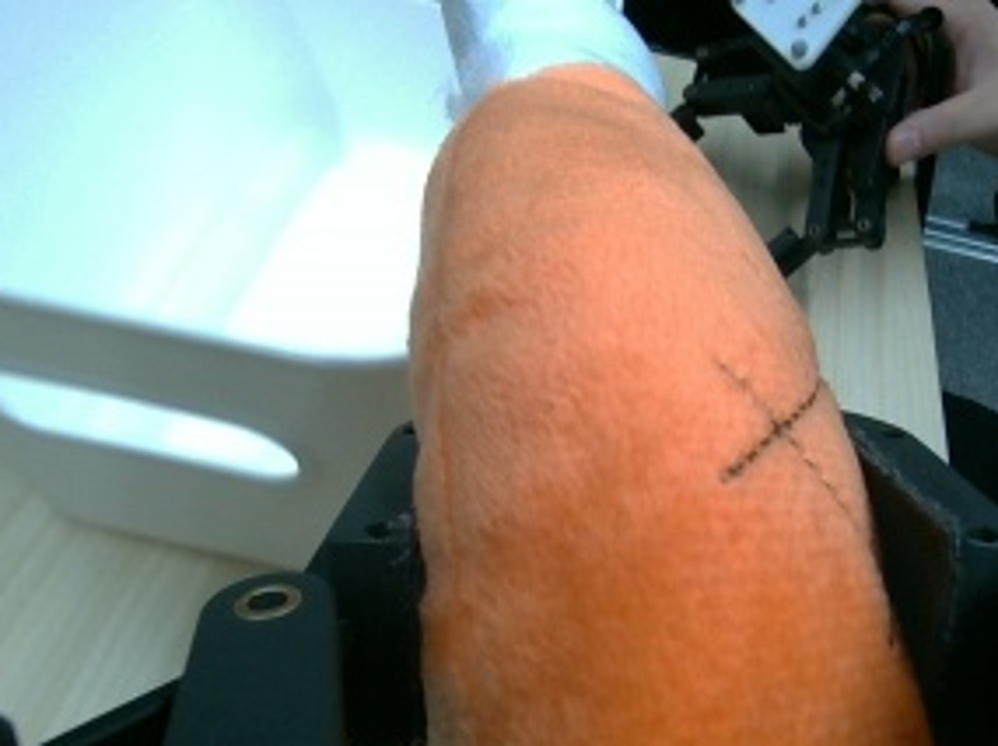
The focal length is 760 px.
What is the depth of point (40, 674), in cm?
25.2
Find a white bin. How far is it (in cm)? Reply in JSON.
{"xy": [131, 169], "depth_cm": 30.9}
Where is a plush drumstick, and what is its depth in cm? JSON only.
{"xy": [667, 677], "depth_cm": 6.3}
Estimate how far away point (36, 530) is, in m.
0.279
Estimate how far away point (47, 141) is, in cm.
26.5
